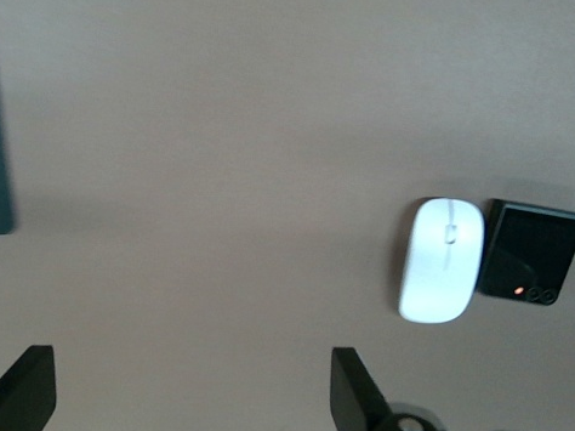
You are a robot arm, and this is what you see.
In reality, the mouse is 2 in wide.
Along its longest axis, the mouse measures 4 in.
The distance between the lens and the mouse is 15 in.
